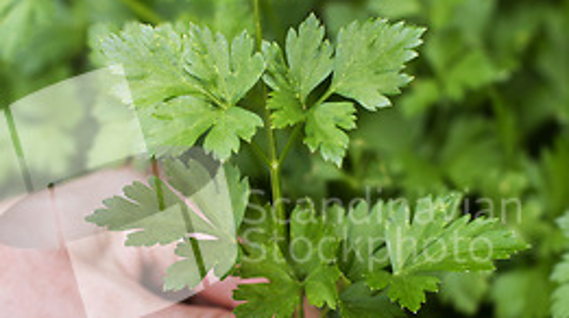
[request] Pick the farther one: the spot at (9, 231) or the parsley leaf at (188, 86). Answer in JSON.
[reply] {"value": "spot at (9, 231)"}
[request] I'd like the distance from the camera to the parsley bunch at (273, 118). [meters] Answer in JSON.
[reply] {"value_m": 0.430}
[request] how far away is the green stem at (267, 112) from the camera in this shot
[meters] Answer in JSON.
[reply] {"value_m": 0.445}
[request] At what distance from the camera does the spot at (487, 179) appear in meters? Answer in JSON.
[reply] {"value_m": 0.539}
[request] The spot at (79, 240) is how far from the camera in meters? Answer in JSON.
[reply] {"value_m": 0.521}
[request] please estimate depth for the spot at (256, 160)
[meters] Answer in JSON.
[reply] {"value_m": 0.498}
